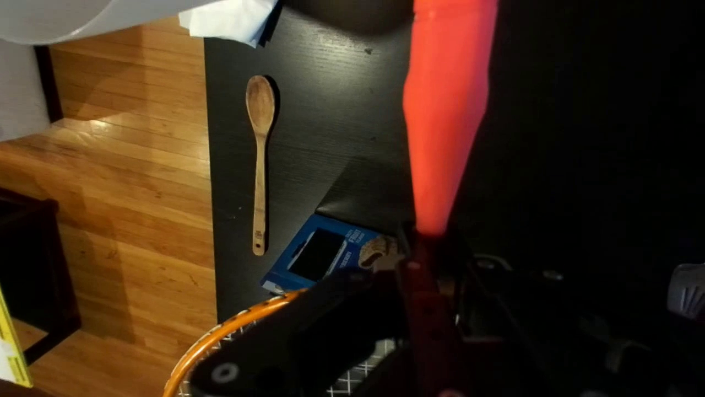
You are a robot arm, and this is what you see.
Estimate depth: the spot at (43, 144).
about 1.82 metres
Let me know the depth of the spot at (302, 317).
about 0.10 metres
How far do you reckon the spot at (55, 148) is from the spot at (110, 107)?
about 0.42 metres
How far into the scene is the spot at (386, 253), counting from the camera?
about 0.58 metres
Which of these two is further from the camera: the spot at (306, 213), the spot at (110, 107)?
the spot at (110, 107)
what depth is the spot at (55, 148) at
about 1.81 metres
Distance of the spot at (6, 201) from the lens?
about 1.93 metres
